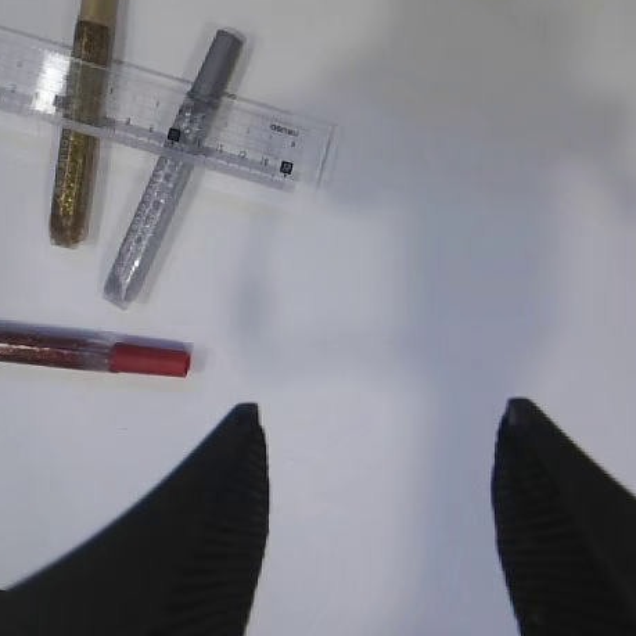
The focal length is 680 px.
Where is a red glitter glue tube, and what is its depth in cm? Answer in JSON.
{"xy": [63, 347], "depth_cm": 30.5}
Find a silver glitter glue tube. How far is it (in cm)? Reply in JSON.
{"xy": [168, 186], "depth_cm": 30.5}
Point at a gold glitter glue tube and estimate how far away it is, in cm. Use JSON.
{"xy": [83, 125], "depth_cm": 29.9}
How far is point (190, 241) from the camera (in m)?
0.31
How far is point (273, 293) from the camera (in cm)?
31.7
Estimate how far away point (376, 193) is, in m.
0.32
